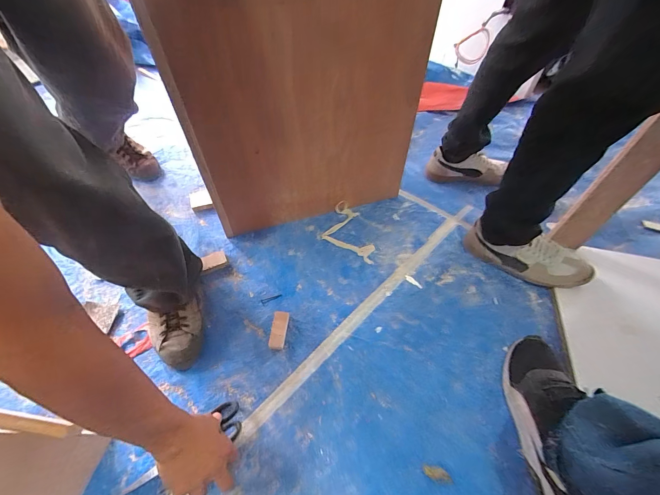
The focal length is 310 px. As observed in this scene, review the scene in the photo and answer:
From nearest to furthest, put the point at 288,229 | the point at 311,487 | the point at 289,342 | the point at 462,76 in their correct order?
the point at 311,487 < the point at 289,342 < the point at 288,229 < the point at 462,76

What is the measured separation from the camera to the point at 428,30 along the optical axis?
0.572 metres

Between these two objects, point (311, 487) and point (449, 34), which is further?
point (449, 34)

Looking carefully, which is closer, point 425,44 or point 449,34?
point 425,44

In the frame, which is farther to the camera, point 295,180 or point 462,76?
point 462,76

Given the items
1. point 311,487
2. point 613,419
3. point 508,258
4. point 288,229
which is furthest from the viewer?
point 288,229

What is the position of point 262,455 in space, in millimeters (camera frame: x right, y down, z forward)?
(-113, 348, 516)

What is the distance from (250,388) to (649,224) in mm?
1035

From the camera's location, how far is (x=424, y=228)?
83.6 centimetres

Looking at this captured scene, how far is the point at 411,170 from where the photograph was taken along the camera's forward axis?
39.23 inches

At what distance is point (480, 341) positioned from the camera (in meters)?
0.632

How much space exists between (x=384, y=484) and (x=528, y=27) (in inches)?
32.25

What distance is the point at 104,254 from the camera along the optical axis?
414mm

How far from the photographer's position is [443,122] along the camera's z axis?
44.27 inches

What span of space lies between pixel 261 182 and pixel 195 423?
48.8cm

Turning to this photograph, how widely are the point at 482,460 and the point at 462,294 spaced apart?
31.3 cm

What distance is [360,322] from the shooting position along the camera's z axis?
0.662 m

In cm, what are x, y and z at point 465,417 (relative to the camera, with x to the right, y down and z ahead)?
(23.6, 29.6, 53.7)

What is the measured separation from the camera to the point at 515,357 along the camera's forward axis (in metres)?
0.589

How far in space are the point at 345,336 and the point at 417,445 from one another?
0.224 meters

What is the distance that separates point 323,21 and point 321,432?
2.306 feet

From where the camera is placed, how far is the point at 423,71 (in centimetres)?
63.4

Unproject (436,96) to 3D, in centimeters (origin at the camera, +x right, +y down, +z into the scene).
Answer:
(40.8, -58.1, 118.2)
